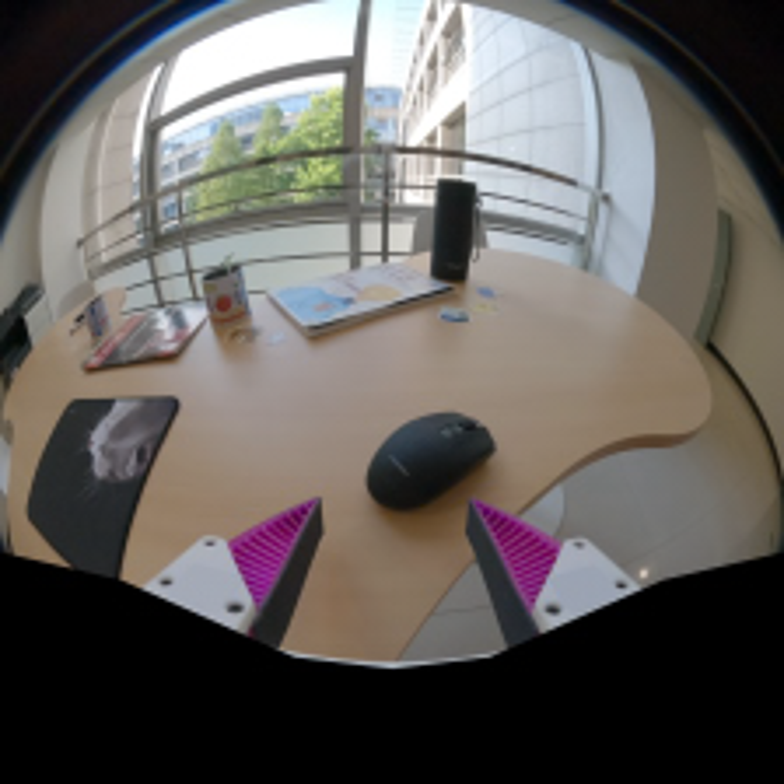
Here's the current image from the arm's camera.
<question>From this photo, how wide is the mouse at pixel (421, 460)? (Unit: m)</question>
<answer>0.051 m</answer>
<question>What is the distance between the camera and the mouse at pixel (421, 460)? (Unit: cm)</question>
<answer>Its depth is about 20.6 cm.</answer>
